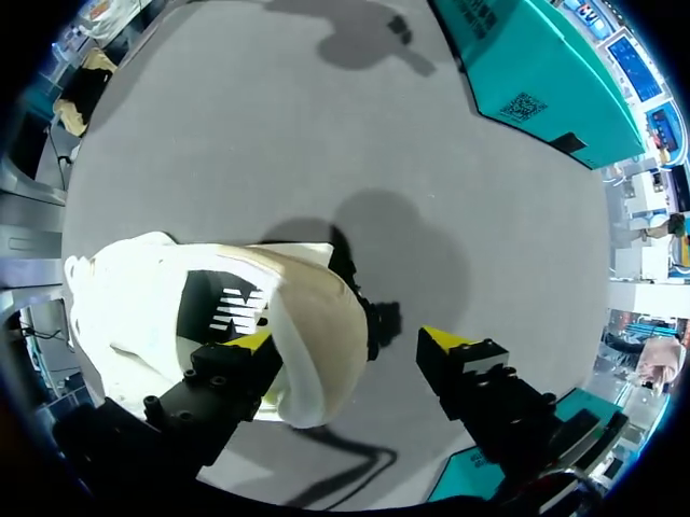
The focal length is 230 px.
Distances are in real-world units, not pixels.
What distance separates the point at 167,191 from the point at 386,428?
30.5 centimetres

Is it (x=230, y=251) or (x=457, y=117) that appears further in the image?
(x=457, y=117)

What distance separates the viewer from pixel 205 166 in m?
0.163

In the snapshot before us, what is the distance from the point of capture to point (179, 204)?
0.525 ft

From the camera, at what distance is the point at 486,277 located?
180mm

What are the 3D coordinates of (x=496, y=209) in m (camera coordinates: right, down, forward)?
(0.139, -0.037, 0.184)

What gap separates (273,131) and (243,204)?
67mm

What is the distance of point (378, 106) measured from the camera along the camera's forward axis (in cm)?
17.8

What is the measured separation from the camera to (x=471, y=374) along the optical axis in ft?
0.201

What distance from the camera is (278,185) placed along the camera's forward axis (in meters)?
0.169

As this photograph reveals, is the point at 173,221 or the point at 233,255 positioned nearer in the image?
the point at 233,255

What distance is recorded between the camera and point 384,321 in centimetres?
17.1

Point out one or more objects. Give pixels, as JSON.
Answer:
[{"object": "heel wall", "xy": [317, 334]}]

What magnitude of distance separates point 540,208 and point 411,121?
17.5 centimetres

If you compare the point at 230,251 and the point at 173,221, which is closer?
the point at 230,251

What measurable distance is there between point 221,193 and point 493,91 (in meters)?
0.273

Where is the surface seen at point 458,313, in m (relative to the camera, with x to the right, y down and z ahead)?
(0.094, 0.057, 0.176)

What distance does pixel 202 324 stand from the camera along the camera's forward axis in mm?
123
